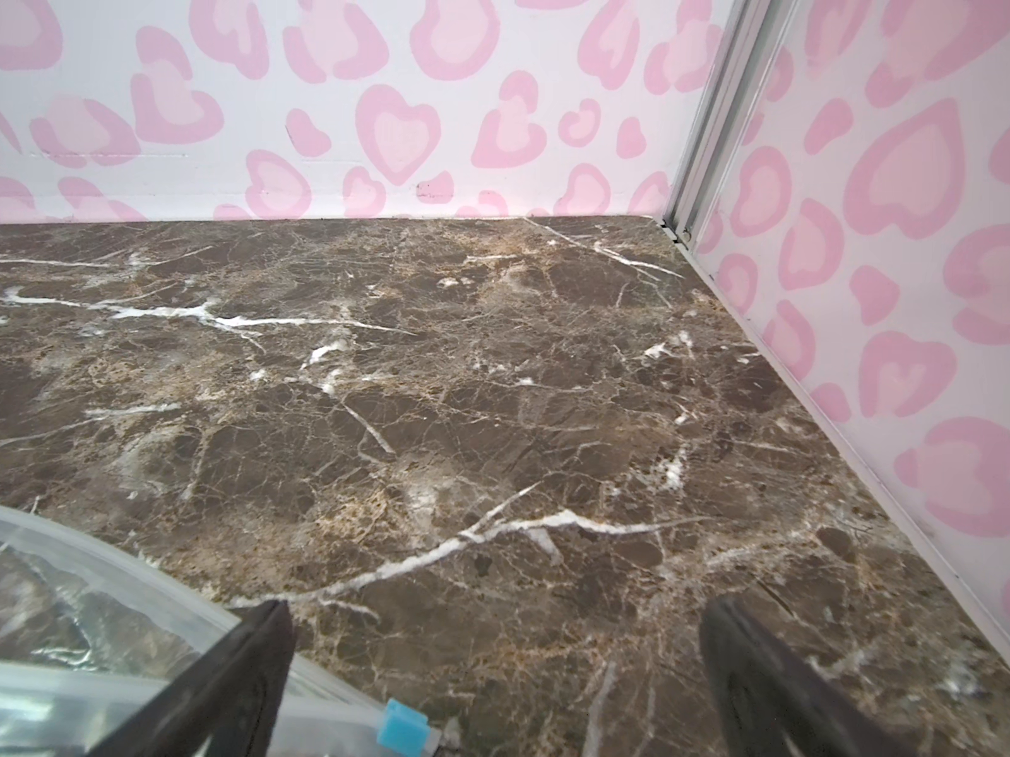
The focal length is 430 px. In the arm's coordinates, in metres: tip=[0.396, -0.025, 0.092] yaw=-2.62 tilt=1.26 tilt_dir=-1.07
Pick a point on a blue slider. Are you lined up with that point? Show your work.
Blue slider: at (408, 723)
Going straight down, the gripper lands at: (481, 706)
Offset right in the picture ≈ -0.023 m
Offset up in the picture ≈ -0.006 m
Picture right, in the arm's axes = (cos(yaw), sin(yaw)) = (cos(-2.62), sin(-2.62)) = (-0.867, -0.498)
Picture up, in the arm's axes = (-sin(yaw), cos(yaw)) = (0.498, -0.867)
Move = offset right × picture right + offset up × picture up = -0.023 × (-0.867, -0.498) + (-0.006) × (0.498, -0.867) = (0.017, 0.017) m
New position = tip + move = (0.396, -0.025) + (0.017, 0.017) = (0.413, -0.008) m
Distance to move = √(0.017² + 0.017²) = 0.024 m
Lined up (within 0.02 m)? 0.024 ≥ 0.02, so no
